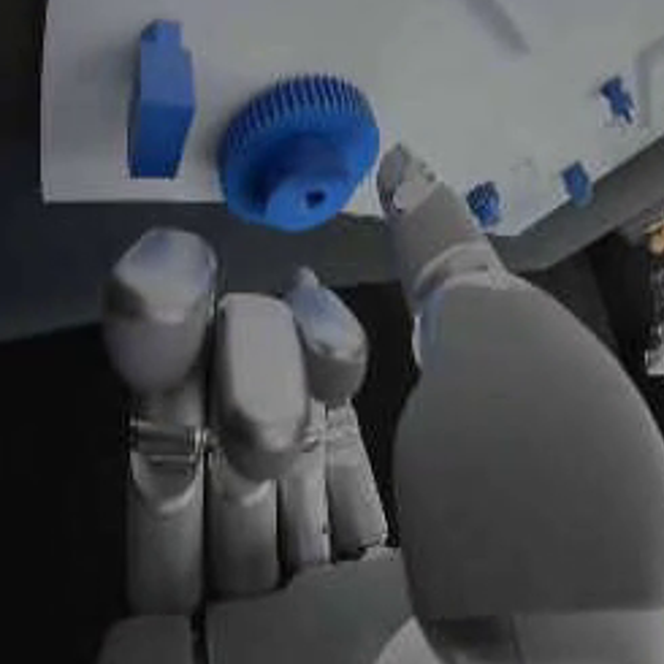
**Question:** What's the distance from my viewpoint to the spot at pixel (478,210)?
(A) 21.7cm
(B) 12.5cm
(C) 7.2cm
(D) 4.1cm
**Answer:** A

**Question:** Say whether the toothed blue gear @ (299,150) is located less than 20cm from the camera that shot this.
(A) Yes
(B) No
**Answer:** A

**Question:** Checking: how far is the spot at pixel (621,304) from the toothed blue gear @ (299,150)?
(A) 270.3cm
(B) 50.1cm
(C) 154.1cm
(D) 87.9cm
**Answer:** A

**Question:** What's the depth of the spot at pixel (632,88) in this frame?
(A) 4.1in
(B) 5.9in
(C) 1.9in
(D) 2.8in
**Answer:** B

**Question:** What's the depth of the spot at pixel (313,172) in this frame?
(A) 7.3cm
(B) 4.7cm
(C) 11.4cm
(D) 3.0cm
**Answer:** C

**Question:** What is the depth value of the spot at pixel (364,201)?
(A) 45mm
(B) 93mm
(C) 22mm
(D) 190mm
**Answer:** D

